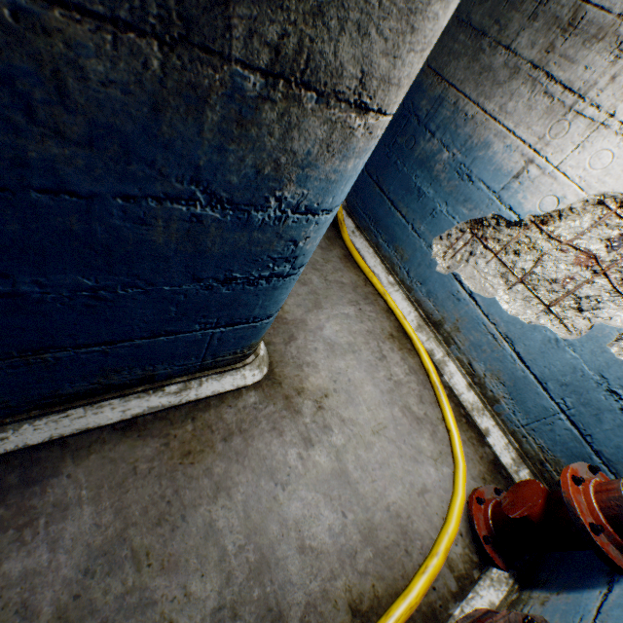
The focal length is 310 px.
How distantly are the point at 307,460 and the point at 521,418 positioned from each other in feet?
5.62

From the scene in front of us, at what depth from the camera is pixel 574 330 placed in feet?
6.73

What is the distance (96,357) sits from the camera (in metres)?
1.19

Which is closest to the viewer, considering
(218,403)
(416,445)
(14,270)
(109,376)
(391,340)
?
(14,270)

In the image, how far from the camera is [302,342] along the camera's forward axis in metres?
2.36

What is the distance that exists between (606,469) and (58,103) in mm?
3087

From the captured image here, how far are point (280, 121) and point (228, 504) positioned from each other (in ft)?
5.43

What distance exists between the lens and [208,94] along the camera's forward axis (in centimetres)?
64

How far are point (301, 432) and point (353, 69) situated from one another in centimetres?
178

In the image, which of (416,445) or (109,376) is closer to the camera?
(109,376)

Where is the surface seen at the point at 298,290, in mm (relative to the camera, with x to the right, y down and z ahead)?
(-113, -180, 2678)

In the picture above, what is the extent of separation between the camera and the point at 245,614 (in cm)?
133

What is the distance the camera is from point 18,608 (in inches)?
43.1

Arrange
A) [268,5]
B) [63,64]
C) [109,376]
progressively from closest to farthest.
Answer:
[63,64] → [268,5] → [109,376]

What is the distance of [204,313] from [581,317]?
2.30m

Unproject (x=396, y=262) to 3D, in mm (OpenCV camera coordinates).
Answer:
(857, -495, 3135)

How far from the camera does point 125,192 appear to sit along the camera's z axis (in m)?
0.73

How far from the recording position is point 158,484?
4.83 feet

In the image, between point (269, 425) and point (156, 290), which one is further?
point (269, 425)

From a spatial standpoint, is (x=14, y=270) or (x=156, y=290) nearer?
(x=14, y=270)

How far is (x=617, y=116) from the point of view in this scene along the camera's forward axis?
1.78m

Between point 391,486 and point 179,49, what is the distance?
2.24 m

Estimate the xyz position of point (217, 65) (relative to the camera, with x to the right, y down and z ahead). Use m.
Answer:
(-0.18, -0.48, 0.60)
